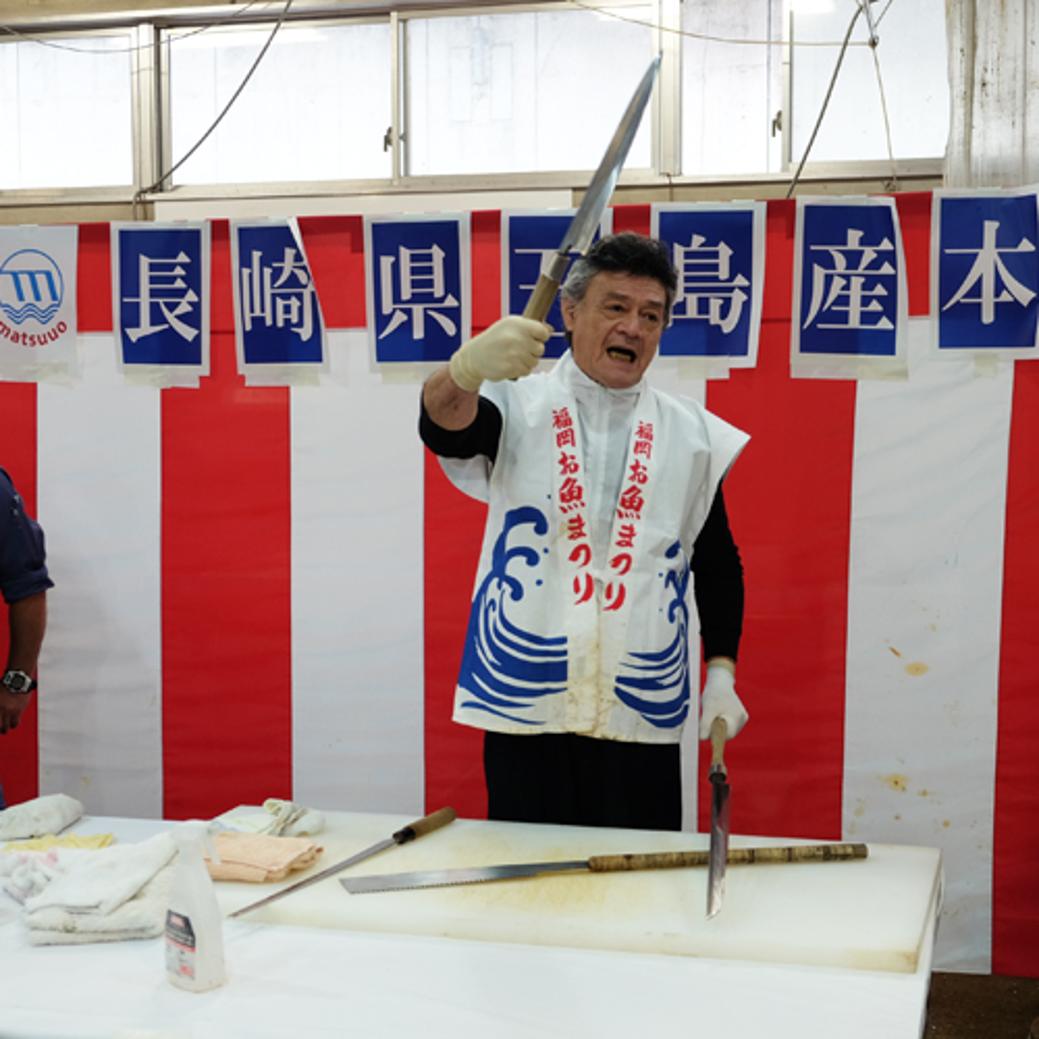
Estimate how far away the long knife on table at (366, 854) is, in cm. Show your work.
Edge pixels: (233, 917), (452, 808)
Actual size ≈ 35.9 cm
Apparent size = √((452 − 233)² + (917 − 808)²) = 245 px
Focal length ≈ 1120 px
Depth = focal length × actual size ÷ apparent size = 1120 × 35.9 ÷ 245 = 164.1 cm
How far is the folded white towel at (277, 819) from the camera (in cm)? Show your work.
Edge pixels: (217, 817), (322, 830)
Actual size ≈ 16.2 cm
Apparent size = √((322 − 217)² + (830 − 817)²) = 106 px
Depth = focal length × actual size ÷ apparent size = 1120 × 16.2 ÷ 106 = 171.2 cm
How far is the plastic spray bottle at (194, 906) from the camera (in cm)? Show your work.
Edge pixels: (186, 821), (197, 992)
Actual size ≈ 18.4 cm
Apparent size = √((197 − 186)² + (992 − 821)²) = 171 px
Depth = focal length × actual size ÷ apparent size = 1120 × 18.4 ÷ 171 = 120.5 cm
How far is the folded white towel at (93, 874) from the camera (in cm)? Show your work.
Edge pixels: (31, 912), (163, 832)
Actual size ≈ 19.4 cm
Apparent size = √((163 − 31)² + (912 − 832)²) = 154 px
Depth = focal length × actual size ÷ apparent size = 1120 × 19.4 ÷ 154 = 141.1 cm
